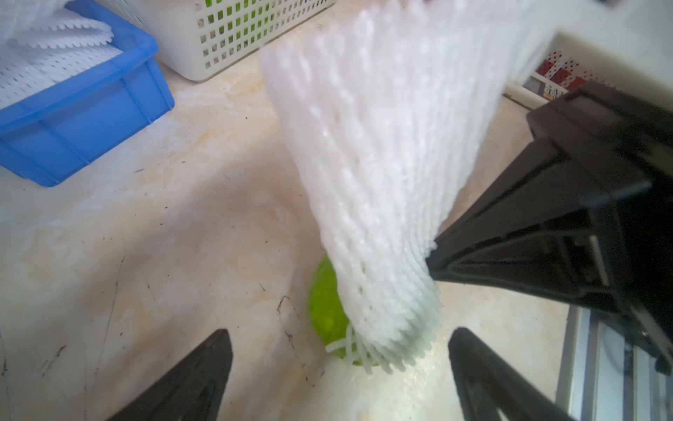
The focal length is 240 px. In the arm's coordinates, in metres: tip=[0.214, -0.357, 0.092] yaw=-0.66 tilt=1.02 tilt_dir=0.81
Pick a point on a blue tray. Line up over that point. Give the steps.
Blue tray: pixel (68, 123)
Going straight down, the gripper lands at: (323, 349)
Offset right in the picture ~ -0.190 m
Offset up in the picture ~ 0.130 m
Picture right, in the arm's axes = (cos(yaw), sin(yaw)) = (cos(-0.66), sin(-0.66)) = (0.790, -0.613)
Picture up, in the arm's axes = (-sin(yaw), cos(yaw)) = (0.613, 0.790)
Move = offset right * picture right + offset up * picture up = -0.190 * (0.790, -0.613) + 0.130 * (0.613, 0.790) = (-0.070, 0.219) m
New position = tip + move = (0.214, -0.357) + (-0.070, 0.219) = (0.144, -0.138) m
Length of the move = sqrt((-0.070)**2 + 0.219**2) = 0.230 m
Lined up to begin with (within 0.02 m)? 0.230 >= 0.02, so no
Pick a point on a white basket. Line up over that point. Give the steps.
White basket: pixel (204, 32)
Going straight down, the gripper lands at: (323, 349)
Offset right in the picture ~ -0.119 m
Offset up in the picture ~ 0.228 m
Picture right, in the arm's axes = (cos(yaw), sin(yaw)) = (cos(-0.66), sin(-0.66)) = (0.790, -0.613)
Picture up, in the arm's axes = (-sin(yaw), cos(yaw)) = (0.613, 0.790)
Move = offset right * picture right + offset up * picture up = -0.119 * (0.790, -0.613) + 0.228 * (0.613, 0.790) = (0.046, 0.253) m
New position = tip + move = (0.214, -0.357) + (0.046, 0.253) = (0.260, -0.104) m
Length of the move = sqrt(0.046**2 + 0.253**2) = 0.257 m
Lined up to begin with (within 0.02 m)? 0.257 >= 0.02, so no
